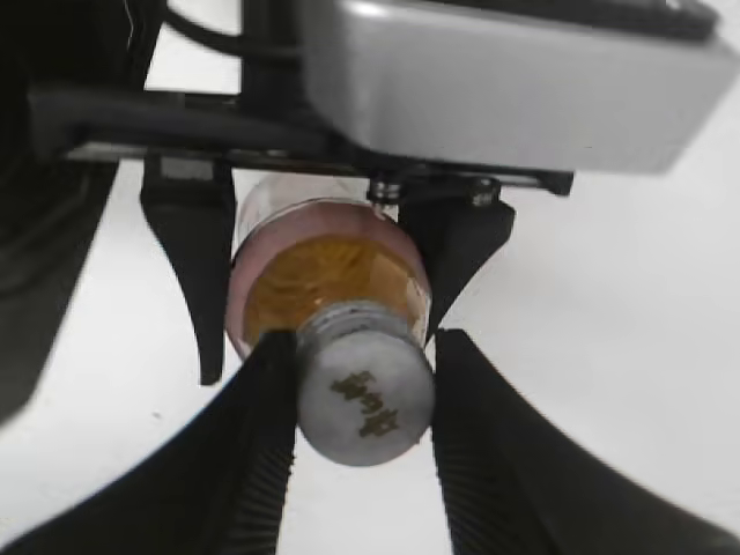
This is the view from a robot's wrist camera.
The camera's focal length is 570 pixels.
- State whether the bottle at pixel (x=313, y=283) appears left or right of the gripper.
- To bring the tool in line with the bottle at pixel (x=313, y=283), nudge it left.
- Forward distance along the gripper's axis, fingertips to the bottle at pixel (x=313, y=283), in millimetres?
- The remaining forward travel before the fingers are even with the bottle at pixel (x=313, y=283) is 30 millimetres.
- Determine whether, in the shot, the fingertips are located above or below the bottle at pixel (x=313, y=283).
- In the shot, the fingertips are below the bottle at pixel (x=313, y=283).
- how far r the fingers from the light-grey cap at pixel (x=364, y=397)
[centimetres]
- The separation between the fingertips and the light-grey cap at pixel (x=364, y=397) measures 1.4 centimetres.
